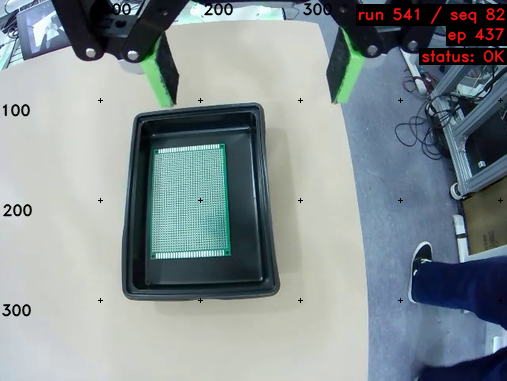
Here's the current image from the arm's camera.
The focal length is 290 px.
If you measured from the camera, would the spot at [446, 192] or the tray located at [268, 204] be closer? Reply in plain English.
Of the spot at [446, 192] and the tray located at [268, 204], the shallower in depth is the tray located at [268, 204].

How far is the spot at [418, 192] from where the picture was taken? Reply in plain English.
Judging by eye, the spot at [418, 192] is 121.6 cm from the camera.

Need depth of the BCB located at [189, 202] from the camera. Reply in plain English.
The distance between the camera and the BCB located at [189, 202] comes out to 28.1 cm.

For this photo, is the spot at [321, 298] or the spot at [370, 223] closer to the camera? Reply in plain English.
Of the spot at [321, 298] and the spot at [370, 223], the camera is closer to the spot at [321, 298].

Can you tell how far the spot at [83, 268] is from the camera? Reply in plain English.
The spot at [83, 268] has a depth from the camera of 25.5 cm.

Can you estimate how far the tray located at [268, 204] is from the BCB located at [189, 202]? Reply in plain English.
The distance separating the BCB located at [189, 202] and the tray located at [268, 204] is roughly 8.4 cm.

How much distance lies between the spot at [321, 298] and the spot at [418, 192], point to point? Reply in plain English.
The segment joining the spot at [321, 298] and the spot at [418, 192] has a length of 121.7 cm.

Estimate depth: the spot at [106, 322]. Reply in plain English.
The distance between the lens and the spot at [106, 322] is 23.6 cm.

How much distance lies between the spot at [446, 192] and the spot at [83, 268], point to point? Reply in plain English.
Straight-line distance, the spot at [446, 192] to the spot at [83, 268]: 151.1 cm.

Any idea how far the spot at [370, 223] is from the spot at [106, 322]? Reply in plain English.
The distance separating the spot at [370, 223] and the spot at [106, 322] is roughly 113.9 cm.

